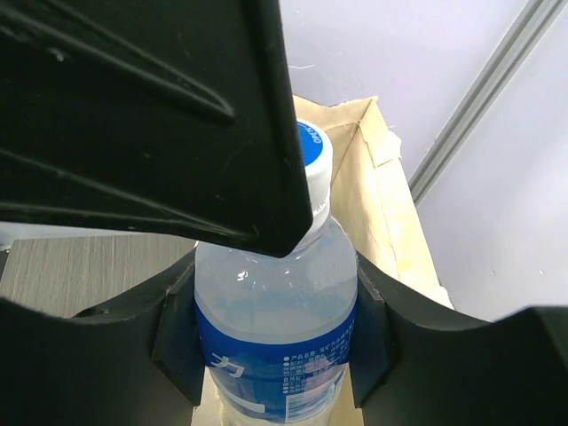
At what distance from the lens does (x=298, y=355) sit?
9.5 cm

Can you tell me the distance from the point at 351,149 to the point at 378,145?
0.062m

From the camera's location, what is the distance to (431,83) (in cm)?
51.2

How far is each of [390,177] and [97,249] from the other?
0.447 m

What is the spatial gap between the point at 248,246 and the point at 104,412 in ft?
0.132

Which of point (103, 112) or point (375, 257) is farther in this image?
point (375, 257)

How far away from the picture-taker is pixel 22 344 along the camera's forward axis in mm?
42

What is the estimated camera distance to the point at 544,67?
459mm

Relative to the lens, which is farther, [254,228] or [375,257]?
[375,257]

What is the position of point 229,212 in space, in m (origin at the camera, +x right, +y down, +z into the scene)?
(-0.011, 0.000, 0.068)

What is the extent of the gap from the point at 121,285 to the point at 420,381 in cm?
51.8

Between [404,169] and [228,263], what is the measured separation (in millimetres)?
600

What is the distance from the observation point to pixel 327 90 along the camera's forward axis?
48.1cm

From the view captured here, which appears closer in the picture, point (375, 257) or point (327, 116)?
point (375, 257)

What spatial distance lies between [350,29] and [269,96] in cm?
43.1

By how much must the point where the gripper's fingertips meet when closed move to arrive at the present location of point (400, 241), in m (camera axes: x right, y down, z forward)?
(0.099, 0.006, 0.140)

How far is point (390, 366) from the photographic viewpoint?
0.251 feet

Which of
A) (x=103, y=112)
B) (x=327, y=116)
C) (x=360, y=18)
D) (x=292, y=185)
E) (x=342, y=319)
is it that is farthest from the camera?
(x=360, y=18)

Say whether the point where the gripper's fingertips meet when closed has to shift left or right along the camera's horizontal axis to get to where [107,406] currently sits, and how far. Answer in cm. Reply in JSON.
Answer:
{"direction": "left", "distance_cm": 2.9}

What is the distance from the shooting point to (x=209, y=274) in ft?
0.331

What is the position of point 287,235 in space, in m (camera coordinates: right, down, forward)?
(0.000, 0.005, 0.081)

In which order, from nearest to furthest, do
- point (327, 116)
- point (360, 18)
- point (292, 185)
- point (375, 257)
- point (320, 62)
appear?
point (292, 185) → point (375, 257) → point (327, 116) → point (360, 18) → point (320, 62)

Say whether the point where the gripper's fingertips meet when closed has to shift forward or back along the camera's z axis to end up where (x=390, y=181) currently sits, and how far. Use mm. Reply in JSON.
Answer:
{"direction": "forward", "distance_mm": 182}

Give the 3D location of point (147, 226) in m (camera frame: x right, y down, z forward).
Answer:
(-0.024, 0.002, 0.061)

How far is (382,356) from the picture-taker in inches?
3.28

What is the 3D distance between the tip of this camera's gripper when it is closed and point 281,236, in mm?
71

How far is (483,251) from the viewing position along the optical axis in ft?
1.825
